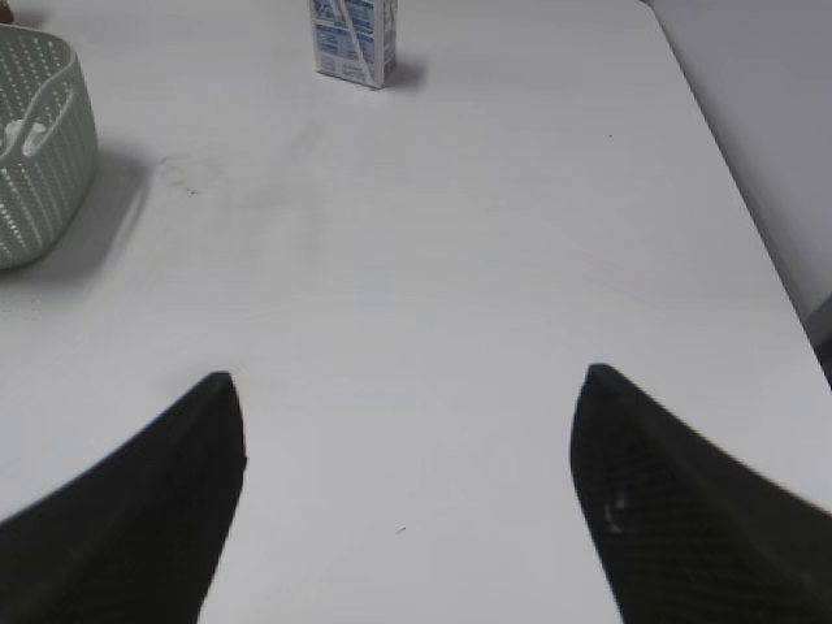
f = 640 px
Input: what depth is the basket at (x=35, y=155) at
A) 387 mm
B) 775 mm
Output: A)
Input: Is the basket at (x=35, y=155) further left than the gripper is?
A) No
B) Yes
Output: B)
